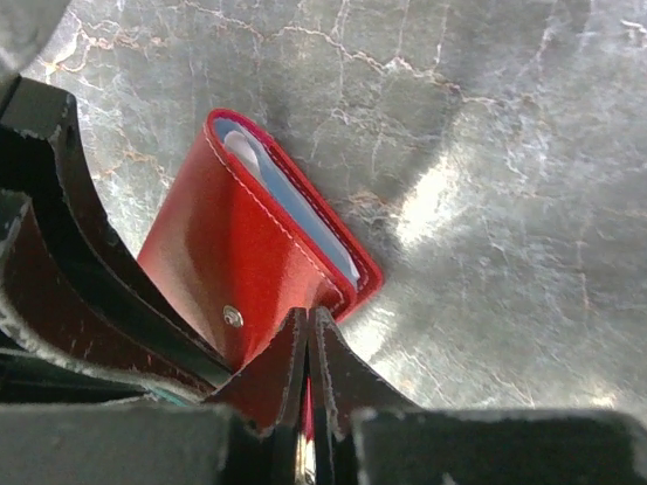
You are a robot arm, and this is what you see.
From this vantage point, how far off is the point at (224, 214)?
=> 160 millimetres
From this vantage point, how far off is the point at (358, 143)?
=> 151 millimetres
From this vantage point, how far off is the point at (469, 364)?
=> 149 millimetres
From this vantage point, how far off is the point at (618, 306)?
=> 121 millimetres
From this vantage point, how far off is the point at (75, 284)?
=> 136 millimetres
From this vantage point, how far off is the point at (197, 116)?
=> 189 millimetres
